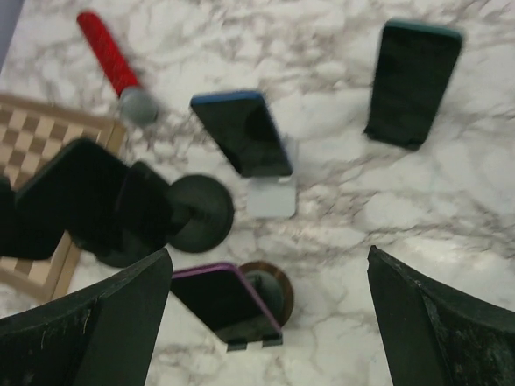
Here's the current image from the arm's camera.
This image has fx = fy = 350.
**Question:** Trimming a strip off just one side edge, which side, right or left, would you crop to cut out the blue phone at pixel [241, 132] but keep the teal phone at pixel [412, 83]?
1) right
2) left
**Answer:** 2

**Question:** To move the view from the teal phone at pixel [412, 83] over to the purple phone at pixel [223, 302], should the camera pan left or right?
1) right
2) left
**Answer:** 2

